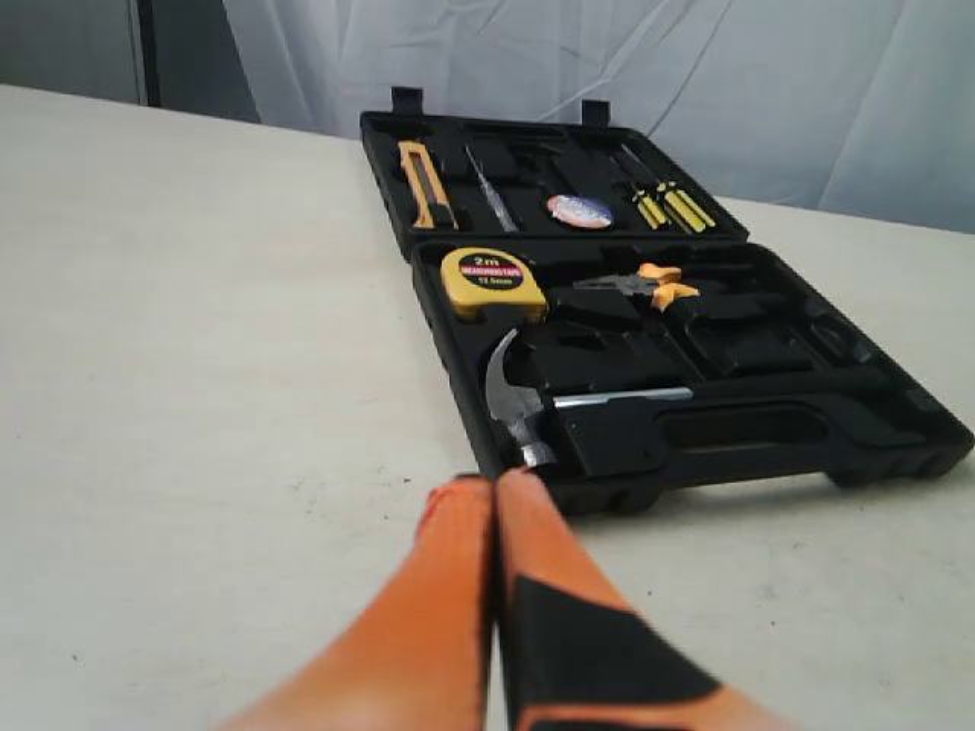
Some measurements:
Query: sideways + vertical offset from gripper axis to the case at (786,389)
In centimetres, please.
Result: right: 15.8 centimetres, down: 9.8 centimetres
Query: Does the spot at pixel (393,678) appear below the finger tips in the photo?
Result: yes
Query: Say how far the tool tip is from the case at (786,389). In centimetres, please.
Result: roughly 32.3 centimetres
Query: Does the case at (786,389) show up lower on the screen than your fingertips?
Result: no
